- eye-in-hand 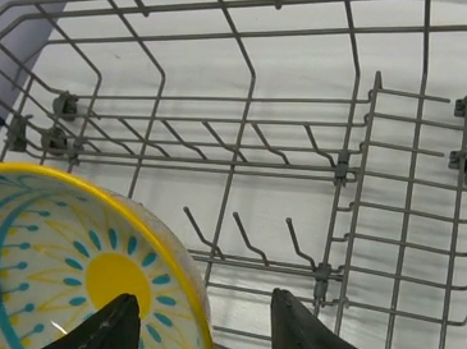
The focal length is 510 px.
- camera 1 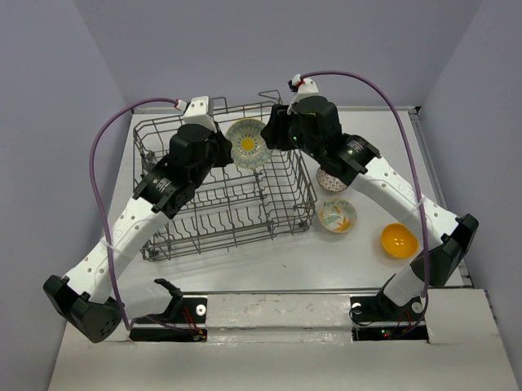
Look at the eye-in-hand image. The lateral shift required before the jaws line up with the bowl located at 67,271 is 57 millimetres left.
